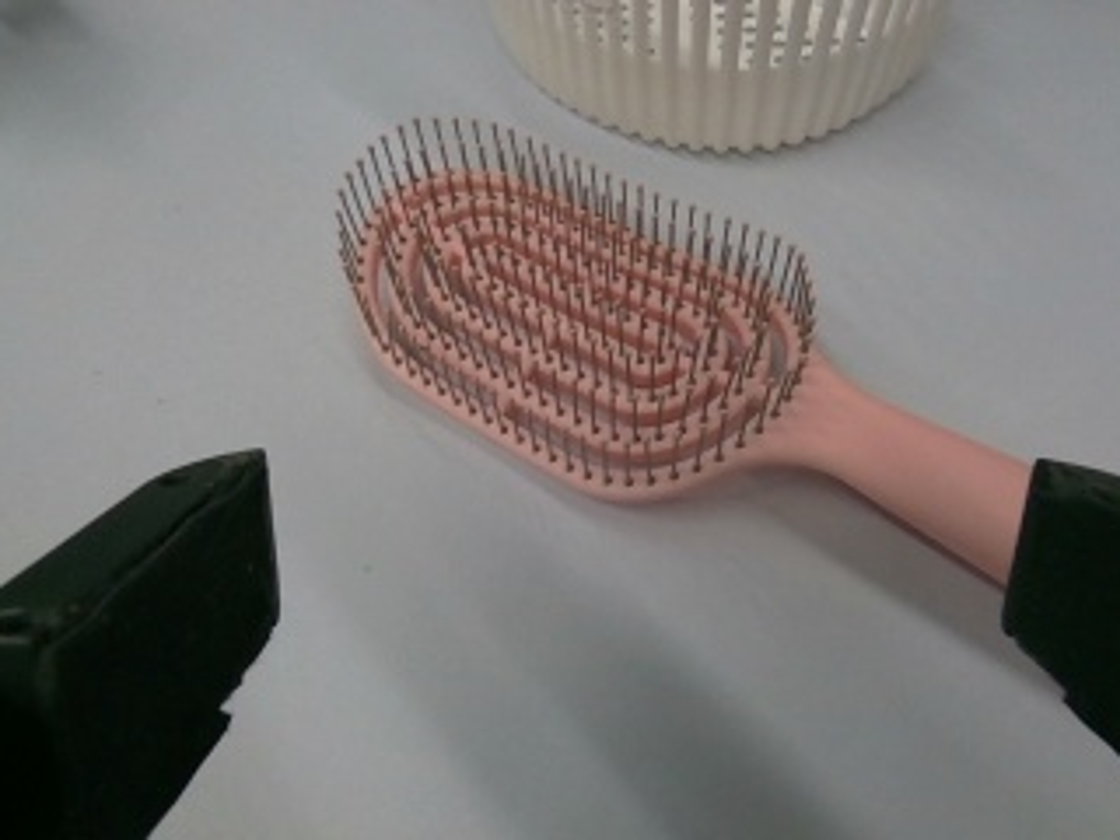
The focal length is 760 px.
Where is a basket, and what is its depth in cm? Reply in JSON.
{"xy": [722, 57], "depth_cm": 19.2}
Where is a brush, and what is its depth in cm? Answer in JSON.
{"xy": [582, 316], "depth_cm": 18.5}
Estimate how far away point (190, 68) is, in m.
0.277
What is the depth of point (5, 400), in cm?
20.9
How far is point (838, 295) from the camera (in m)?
0.196
